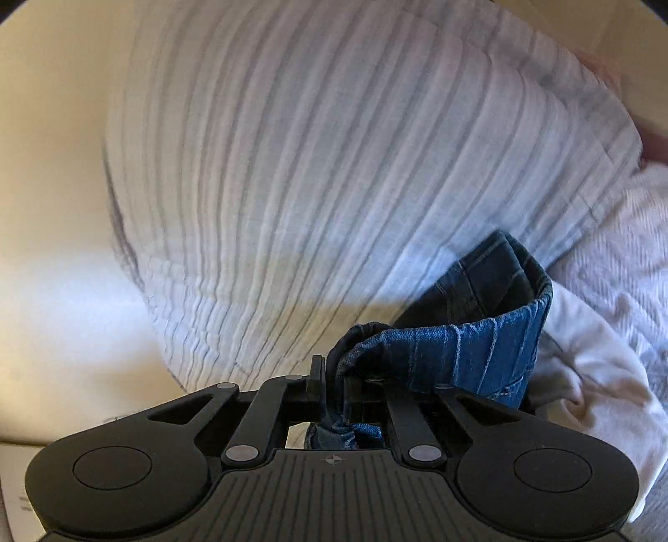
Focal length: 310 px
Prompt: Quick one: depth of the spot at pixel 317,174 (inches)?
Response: Around 9.7 inches.

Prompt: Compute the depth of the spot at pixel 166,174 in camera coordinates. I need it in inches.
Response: Around 11.0 inches.

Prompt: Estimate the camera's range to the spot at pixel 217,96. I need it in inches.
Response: Around 8.6 inches.

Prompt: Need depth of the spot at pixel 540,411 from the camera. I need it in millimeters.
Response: Around 173 millimeters.

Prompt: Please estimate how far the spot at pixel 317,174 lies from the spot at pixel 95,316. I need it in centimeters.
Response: Around 74.2 centimeters.

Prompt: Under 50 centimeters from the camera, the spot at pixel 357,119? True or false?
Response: True.

